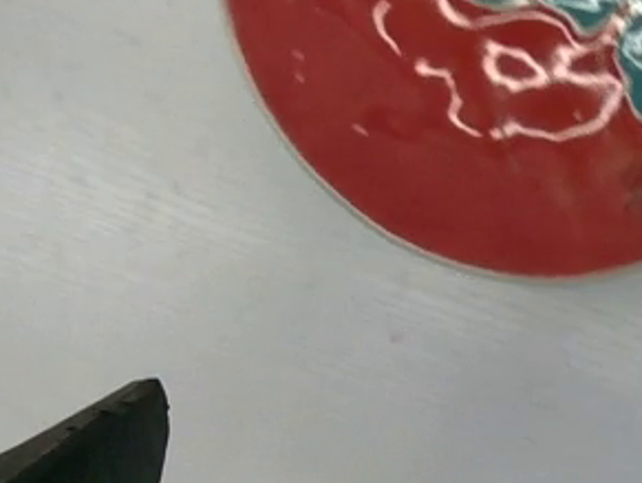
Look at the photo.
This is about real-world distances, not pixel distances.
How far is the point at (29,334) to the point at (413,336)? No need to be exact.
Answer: Approximately 161 mm
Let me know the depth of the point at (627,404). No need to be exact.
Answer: Approximately 308 mm
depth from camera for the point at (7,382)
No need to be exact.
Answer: Approximately 380 mm
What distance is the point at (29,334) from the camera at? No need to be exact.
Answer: Approximately 374 mm
